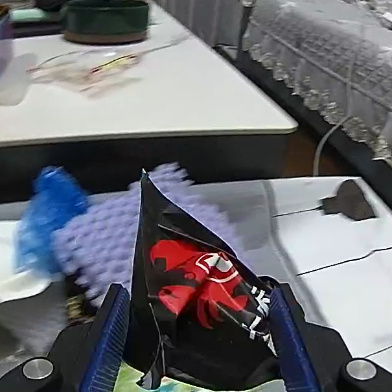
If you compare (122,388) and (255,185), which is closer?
(122,388)

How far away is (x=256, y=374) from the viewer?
0.345 feet

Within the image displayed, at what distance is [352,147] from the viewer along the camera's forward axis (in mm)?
1059

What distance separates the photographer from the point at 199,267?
4.57 inches

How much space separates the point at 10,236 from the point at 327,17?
120.3 centimetres

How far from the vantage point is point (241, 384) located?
0.352ft

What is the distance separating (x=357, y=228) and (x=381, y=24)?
1.15 meters

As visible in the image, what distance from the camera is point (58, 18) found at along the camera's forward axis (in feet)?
2.02

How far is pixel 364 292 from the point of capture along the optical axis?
320 mm

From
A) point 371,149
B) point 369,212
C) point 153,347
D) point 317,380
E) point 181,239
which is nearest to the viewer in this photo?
point 317,380

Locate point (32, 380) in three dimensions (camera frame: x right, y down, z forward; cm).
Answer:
(-3.3, 3.6, 6.8)

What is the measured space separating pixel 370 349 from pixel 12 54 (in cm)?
52.7

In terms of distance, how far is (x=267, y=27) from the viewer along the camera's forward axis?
145.5 centimetres

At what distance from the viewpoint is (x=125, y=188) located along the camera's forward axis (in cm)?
34.6

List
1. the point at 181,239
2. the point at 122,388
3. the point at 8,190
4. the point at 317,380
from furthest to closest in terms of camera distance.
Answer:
the point at 8,190 > the point at 122,388 > the point at 181,239 > the point at 317,380

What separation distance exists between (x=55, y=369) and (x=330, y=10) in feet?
4.86

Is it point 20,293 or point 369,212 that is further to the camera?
point 369,212

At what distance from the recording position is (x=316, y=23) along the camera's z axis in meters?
1.15

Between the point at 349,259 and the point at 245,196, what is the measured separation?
0.12 m

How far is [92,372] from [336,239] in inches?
13.09

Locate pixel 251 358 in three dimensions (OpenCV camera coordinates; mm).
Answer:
(15, 45, 104)

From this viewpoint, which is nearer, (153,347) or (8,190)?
(153,347)

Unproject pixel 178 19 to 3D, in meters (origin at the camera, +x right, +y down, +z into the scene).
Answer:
(-0.099, -0.977, 2.066)
